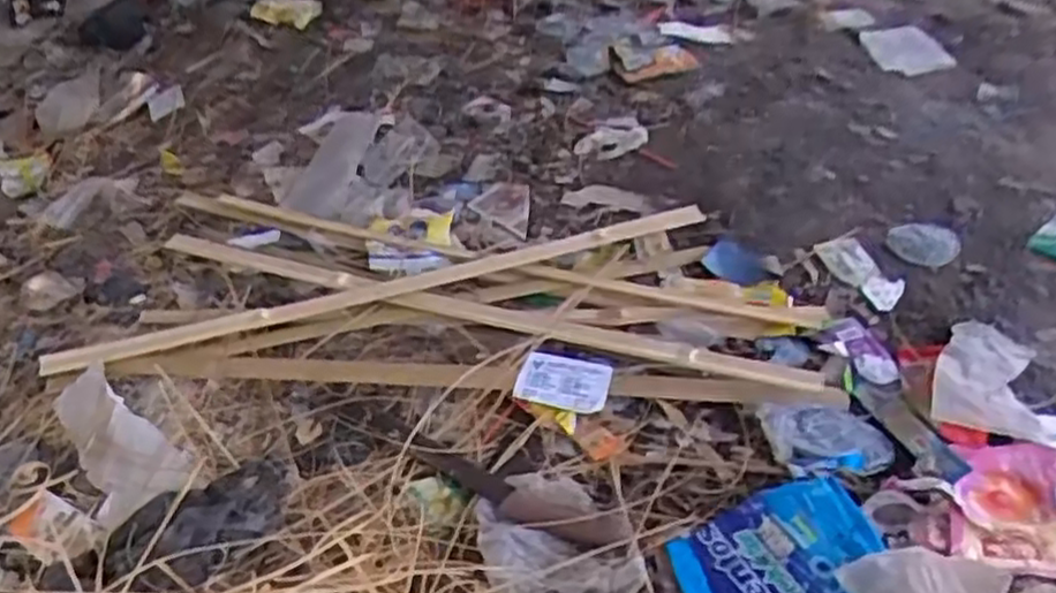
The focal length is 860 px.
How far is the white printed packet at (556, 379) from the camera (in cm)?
105.0
